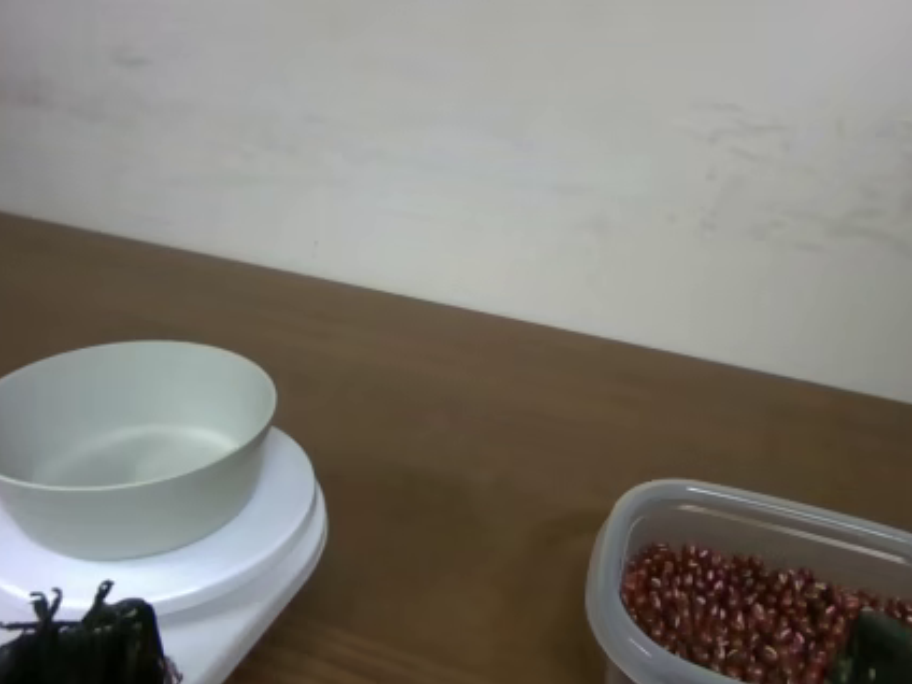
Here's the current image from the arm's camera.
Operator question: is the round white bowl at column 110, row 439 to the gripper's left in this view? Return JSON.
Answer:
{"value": true}
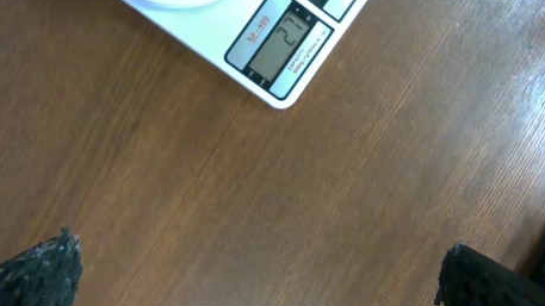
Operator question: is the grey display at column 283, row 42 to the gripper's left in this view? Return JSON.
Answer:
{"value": false}
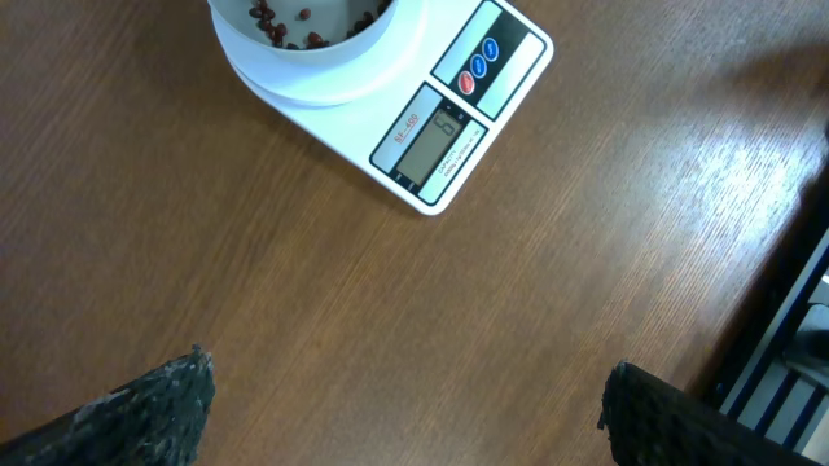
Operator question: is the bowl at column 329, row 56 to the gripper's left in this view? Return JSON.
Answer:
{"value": true}
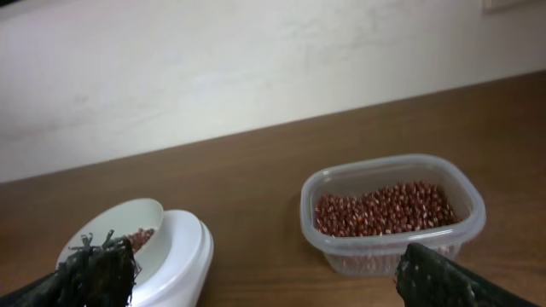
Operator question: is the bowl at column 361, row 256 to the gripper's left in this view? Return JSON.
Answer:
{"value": false}
